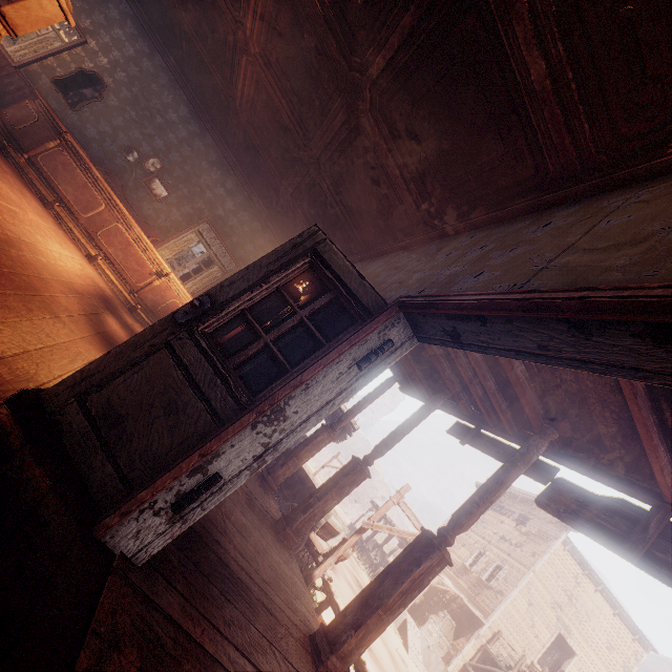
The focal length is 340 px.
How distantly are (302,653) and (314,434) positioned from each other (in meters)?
4.06

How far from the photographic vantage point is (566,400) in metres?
3.95

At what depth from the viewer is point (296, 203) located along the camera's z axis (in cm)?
736

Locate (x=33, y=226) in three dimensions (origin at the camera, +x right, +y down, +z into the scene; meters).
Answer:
(-3.84, -1.39, 4.26)

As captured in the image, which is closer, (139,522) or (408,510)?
(139,522)

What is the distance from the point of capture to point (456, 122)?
3125 millimetres

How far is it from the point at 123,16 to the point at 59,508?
36.5 feet

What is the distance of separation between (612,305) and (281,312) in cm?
491

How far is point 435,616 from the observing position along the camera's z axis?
19.0m

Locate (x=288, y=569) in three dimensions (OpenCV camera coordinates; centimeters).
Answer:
(-62, 303, 436)

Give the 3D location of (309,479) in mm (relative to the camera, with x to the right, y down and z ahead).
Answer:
(-691, 3699, 8672)

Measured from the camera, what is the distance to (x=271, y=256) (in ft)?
8.27

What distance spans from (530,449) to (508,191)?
299 centimetres

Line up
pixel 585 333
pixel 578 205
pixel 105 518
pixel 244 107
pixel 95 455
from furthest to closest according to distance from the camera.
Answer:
pixel 244 107 > pixel 578 205 > pixel 95 455 > pixel 105 518 > pixel 585 333

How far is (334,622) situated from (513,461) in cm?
267

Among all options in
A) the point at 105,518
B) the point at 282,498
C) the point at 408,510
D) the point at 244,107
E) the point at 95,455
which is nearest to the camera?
the point at 105,518

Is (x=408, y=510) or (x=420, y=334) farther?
(x=408, y=510)

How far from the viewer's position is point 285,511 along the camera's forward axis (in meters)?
9.94

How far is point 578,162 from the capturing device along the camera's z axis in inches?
99.0

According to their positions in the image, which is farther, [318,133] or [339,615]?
[318,133]

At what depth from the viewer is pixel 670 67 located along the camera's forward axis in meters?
1.87

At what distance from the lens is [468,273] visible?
2.40m

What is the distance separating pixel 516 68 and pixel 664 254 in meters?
2.00
